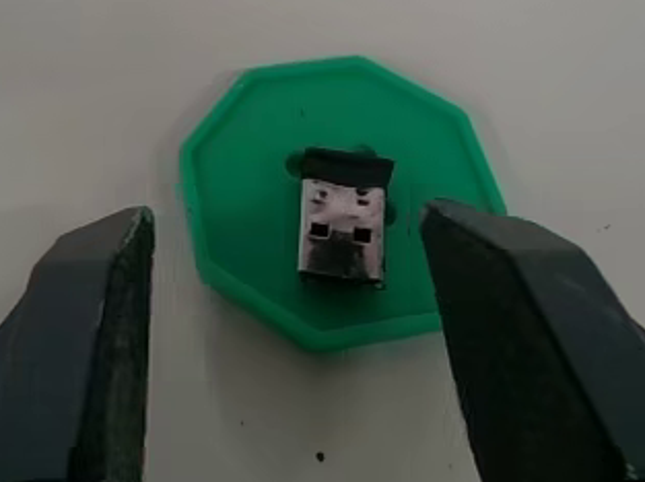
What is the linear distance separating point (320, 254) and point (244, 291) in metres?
0.012

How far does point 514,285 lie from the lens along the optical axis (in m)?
0.077

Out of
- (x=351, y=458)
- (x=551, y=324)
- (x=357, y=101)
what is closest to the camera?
(x=551, y=324)

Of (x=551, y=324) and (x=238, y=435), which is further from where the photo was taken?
(x=238, y=435)

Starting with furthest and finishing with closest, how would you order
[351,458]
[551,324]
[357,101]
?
[357,101] > [351,458] > [551,324]

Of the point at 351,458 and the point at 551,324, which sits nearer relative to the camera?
the point at 551,324

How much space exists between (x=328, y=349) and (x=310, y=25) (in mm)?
66

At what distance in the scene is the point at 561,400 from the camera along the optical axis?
0.069m

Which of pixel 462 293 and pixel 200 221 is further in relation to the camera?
pixel 200 221

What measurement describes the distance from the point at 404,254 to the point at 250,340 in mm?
26

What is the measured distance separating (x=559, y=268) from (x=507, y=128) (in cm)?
7.1

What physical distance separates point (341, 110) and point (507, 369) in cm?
6.6

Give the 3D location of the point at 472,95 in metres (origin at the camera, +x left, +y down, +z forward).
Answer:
(-0.027, -0.026, 0.147)

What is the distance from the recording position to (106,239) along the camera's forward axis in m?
0.081

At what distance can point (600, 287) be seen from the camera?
0.250ft

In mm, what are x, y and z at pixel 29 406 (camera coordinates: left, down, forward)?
(22, 13, 61)

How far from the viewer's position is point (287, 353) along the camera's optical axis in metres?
0.117

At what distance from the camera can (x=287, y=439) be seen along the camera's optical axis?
0.364 ft

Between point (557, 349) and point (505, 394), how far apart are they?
0.013m

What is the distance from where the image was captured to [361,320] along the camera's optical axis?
117 mm

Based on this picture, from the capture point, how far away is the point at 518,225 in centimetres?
8.9

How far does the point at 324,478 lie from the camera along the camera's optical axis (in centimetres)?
10.8

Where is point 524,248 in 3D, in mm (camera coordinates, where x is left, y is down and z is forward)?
(-19, 1, 80)
